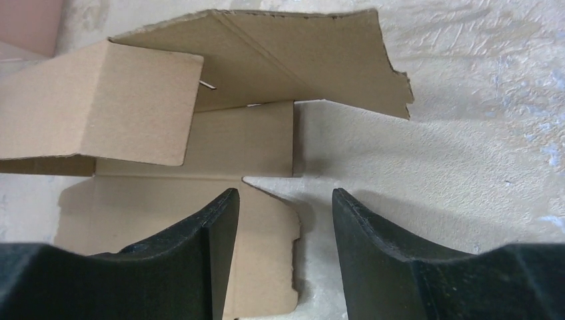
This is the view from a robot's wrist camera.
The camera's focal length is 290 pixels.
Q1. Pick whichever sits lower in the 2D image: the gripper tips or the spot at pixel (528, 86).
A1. the gripper tips

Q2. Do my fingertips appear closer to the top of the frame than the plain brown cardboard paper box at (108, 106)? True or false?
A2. false

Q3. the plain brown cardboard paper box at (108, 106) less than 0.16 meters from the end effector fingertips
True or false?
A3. true

